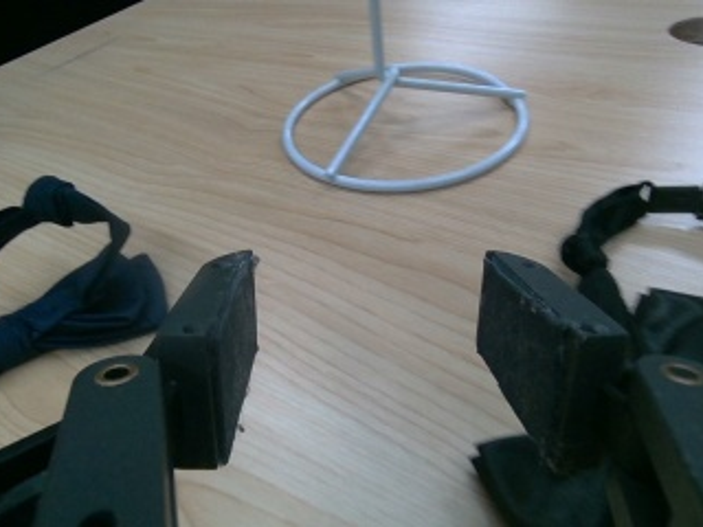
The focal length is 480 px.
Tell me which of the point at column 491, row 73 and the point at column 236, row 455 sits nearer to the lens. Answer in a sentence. I'd say the point at column 236, row 455.
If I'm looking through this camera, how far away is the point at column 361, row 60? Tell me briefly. Roughly 343 millimetres.
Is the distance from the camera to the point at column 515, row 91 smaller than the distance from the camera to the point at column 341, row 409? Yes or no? no
